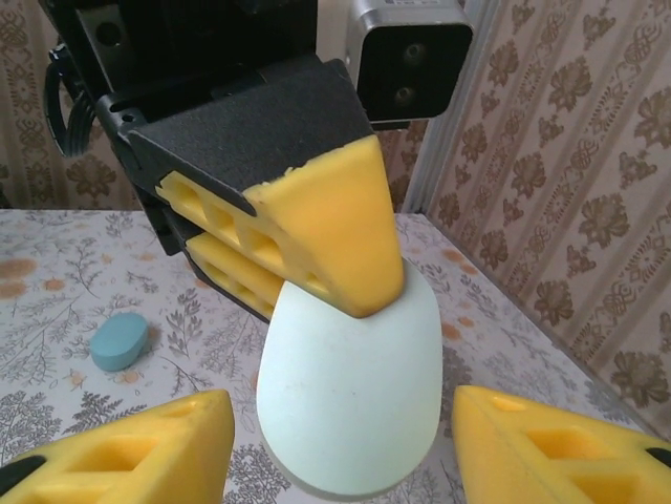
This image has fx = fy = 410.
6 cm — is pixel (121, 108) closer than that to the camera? no
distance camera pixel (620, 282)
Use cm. It's 50.7 cm away.
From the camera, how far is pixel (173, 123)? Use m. That's 0.093 m.
